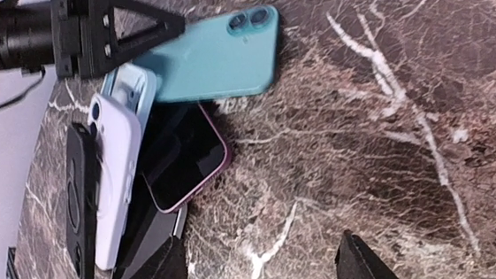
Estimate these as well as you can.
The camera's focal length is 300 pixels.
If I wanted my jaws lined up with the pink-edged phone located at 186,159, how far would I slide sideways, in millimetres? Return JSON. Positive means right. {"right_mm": -54}
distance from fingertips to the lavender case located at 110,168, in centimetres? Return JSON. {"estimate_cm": 17.1}
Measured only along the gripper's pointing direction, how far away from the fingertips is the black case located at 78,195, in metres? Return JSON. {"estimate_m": 0.098}
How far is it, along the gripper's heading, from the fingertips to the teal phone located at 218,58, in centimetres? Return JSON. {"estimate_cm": 14.5}
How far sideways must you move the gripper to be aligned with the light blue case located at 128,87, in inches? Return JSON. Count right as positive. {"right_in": -4.3}
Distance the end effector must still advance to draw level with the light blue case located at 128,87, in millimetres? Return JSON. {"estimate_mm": 152}
